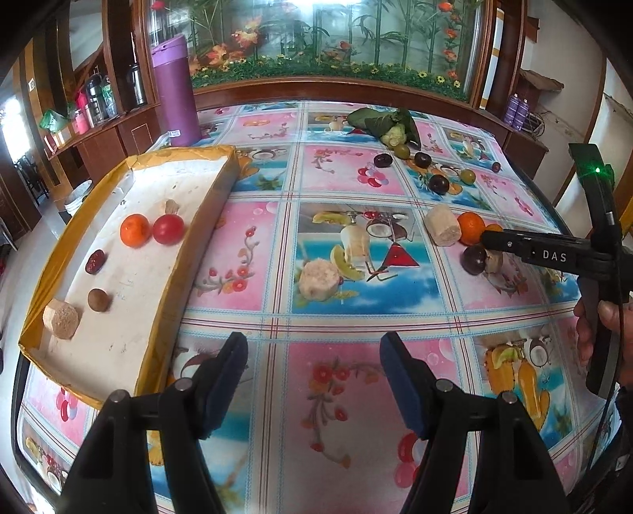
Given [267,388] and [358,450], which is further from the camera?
[267,388]

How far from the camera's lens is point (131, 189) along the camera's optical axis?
267 mm

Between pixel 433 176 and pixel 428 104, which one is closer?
pixel 433 176

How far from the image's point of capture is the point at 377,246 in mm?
215

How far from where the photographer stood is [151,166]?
0.861 feet

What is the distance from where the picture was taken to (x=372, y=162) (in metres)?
0.311

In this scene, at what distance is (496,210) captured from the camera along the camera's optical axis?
26.7cm

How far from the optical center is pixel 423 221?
0.238 m

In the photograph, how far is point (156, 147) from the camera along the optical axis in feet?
1.175

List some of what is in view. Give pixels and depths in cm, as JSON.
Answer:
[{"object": "table", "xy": [355, 324], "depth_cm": 17.0}]

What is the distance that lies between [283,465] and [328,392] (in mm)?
56

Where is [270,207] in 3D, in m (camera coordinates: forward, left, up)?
(0.242, 0.044, 0.067)

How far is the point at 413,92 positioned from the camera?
0.898 meters

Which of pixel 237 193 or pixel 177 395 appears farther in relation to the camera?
pixel 237 193

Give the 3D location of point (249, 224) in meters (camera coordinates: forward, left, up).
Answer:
(0.229, 0.061, 0.047)

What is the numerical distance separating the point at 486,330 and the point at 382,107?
49.1 cm

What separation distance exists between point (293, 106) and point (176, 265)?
44.7 centimetres

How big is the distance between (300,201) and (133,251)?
0.189 metres
